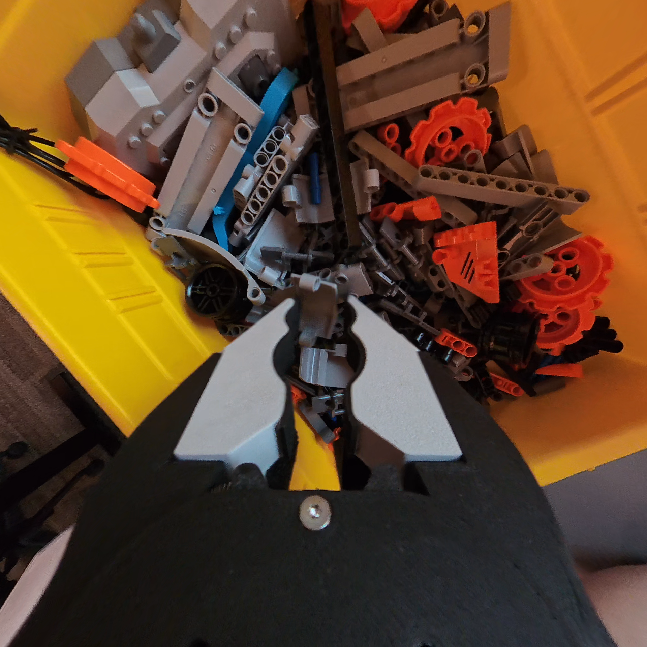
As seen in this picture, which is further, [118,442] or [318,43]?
[118,442]

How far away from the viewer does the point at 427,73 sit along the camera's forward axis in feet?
0.382

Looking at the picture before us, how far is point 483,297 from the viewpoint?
0.136 metres

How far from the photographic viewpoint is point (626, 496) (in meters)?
0.189

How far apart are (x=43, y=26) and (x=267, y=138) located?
0.084 metres

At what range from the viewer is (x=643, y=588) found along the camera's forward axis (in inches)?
6.98

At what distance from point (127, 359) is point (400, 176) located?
0.473 ft

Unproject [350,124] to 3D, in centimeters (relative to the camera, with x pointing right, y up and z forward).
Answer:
(1.3, 9.1, 12.4)

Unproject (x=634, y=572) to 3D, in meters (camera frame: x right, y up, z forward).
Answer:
(0.215, -0.172, 0.188)

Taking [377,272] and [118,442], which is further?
[118,442]

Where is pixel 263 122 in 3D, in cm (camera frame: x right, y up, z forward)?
(-2.9, 9.6, 12.9)

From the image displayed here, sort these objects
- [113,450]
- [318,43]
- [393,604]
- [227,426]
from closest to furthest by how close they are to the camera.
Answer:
[393,604] → [227,426] → [318,43] → [113,450]

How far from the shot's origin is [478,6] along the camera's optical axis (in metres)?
0.112

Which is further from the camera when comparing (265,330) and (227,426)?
(265,330)

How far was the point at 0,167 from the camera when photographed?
0.354 feet

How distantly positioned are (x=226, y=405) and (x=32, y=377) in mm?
1643

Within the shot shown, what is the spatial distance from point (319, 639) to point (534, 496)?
0.049 metres

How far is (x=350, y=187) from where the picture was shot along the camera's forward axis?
0.126m

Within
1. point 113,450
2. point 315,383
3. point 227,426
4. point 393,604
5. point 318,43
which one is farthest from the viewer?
point 113,450

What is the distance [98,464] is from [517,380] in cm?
161.1

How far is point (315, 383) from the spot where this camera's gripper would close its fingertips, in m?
0.054

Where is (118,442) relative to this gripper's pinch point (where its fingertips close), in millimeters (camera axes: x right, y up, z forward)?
(-893, -534, 1032)

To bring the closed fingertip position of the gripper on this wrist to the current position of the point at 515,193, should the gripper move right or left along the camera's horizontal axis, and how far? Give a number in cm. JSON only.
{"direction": "right", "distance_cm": 8.2}

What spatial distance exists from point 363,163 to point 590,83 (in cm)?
8.2

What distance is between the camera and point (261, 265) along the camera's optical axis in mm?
143

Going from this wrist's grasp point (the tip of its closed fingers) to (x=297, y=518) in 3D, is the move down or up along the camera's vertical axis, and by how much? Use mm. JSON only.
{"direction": "down", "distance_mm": 50}

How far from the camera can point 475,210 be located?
5.18 inches
